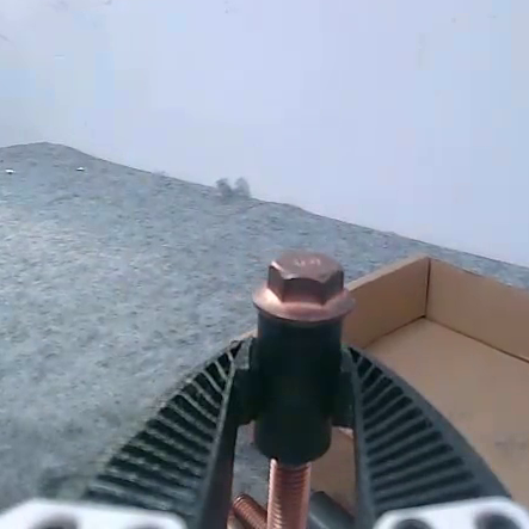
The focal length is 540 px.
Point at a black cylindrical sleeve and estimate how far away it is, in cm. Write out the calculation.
Location: (294, 392)
Opposite edges: (261, 388), (335, 394)
Size in the image = √((335 - 261)² + (394 - 388)²) = 74 px
True size ≈ 1.6 cm
Depth = focal length · true size / size in the image = 540 · 1.6 / 74 = 11.7 cm
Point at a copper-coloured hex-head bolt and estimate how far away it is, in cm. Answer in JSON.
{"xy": [302, 285], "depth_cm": 10.7}
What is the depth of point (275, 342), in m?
0.110
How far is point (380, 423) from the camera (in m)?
0.097
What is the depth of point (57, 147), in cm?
63.9
